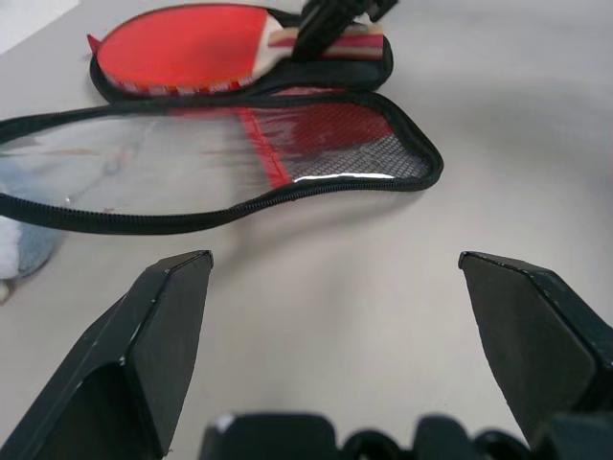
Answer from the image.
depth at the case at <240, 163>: 25.5 centimeters.
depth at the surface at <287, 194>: 20.0 centimeters.
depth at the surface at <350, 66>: 30.9 centimeters.
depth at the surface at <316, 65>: 31.3 centimeters.
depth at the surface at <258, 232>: 22.0 centimeters.
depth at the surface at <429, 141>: 25.2 centimeters.
